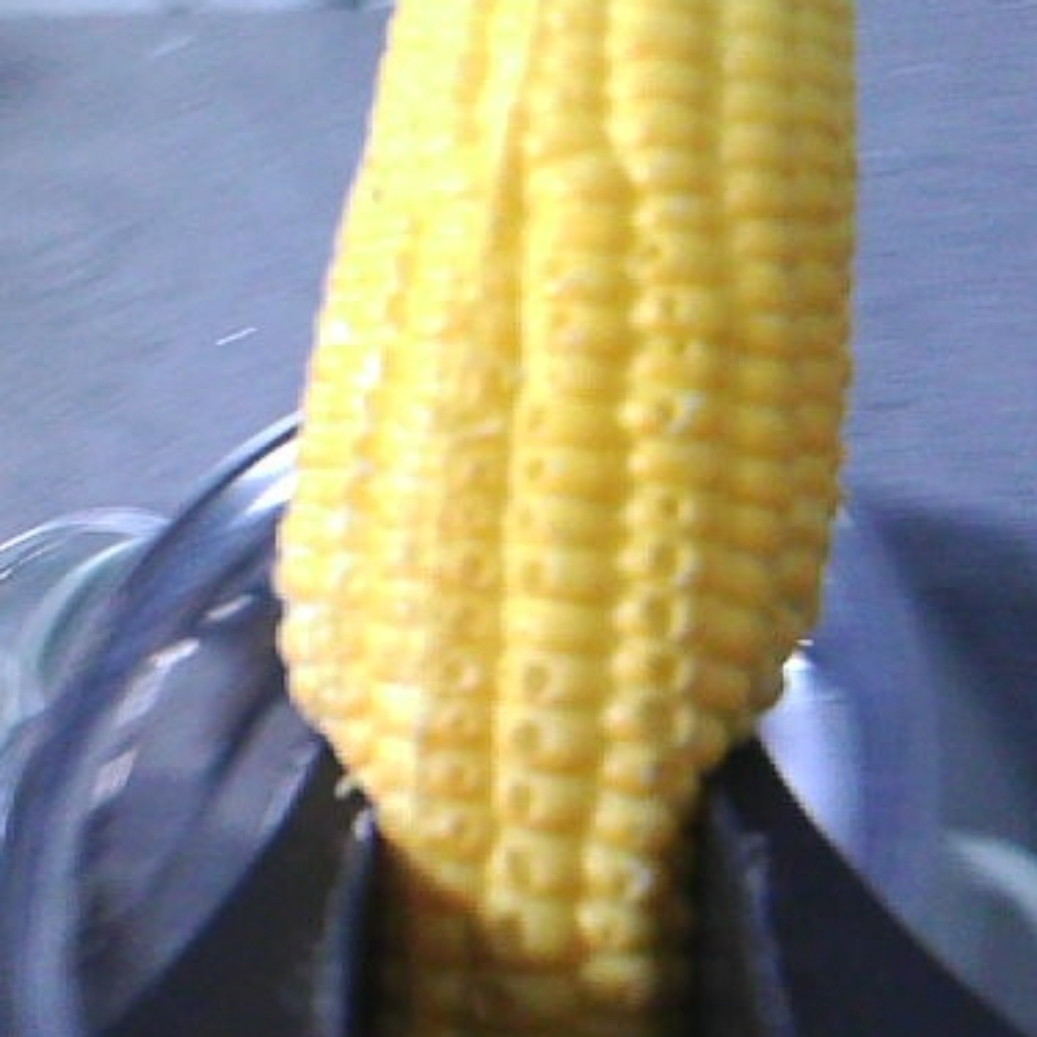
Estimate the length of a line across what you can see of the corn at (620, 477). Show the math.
Real span ≈ 3.9 cm
Edge pixels: (303, 424), (828, 512)
Span in pixels = √((828 - 303)² + (512 - 424)²) = 532 px
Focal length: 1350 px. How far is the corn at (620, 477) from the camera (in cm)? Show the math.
Depth = focal length · real span / span in pixels = 1350 · 3.9 / 532 = 9.9 cm
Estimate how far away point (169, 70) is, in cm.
89.1
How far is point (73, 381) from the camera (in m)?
0.721
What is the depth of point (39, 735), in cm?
36.4
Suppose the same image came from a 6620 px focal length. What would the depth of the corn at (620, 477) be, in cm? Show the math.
Depth = focal length · real span / span in pixels = 6620 · 3.9 / 532 = 48.5 cm
